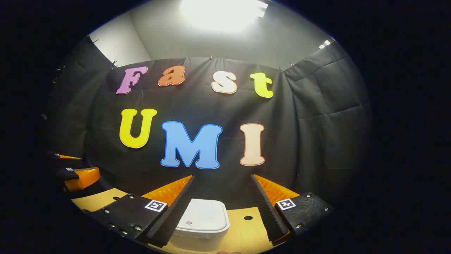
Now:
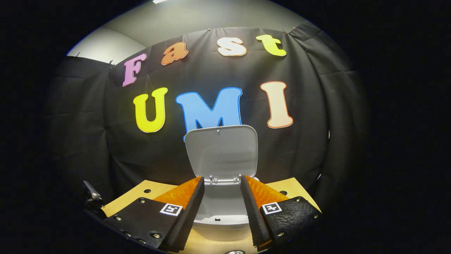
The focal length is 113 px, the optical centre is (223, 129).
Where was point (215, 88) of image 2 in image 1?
[199, 122]
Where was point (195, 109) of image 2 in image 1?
[177, 138]
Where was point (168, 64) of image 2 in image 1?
[164, 86]
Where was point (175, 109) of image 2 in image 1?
[160, 133]
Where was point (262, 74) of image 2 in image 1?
[245, 114]
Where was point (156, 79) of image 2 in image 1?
[149, 98]
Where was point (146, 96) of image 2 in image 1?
[135, 111]
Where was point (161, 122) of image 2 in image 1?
[143, 141]
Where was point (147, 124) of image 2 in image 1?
[129, 139]
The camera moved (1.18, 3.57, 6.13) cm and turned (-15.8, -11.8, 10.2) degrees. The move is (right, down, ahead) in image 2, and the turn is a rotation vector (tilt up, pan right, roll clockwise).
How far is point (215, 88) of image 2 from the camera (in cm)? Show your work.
Same point in image 1: (199, 122)
Lens distortion: too large to triangulate
Estimated depth ≈ 54.5 cm
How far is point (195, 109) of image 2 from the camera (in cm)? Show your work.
Same point in image 1: (177, 138)
Lens distortion: small
Corrected for the turn = (177, 138) rotated by (15.8, 11.8, -10.2) degrees = (202, 113)
Parallax in x = 202 - 195 = 7 px, too small to triangulate
Estimated depth ≈ 55.4 cm
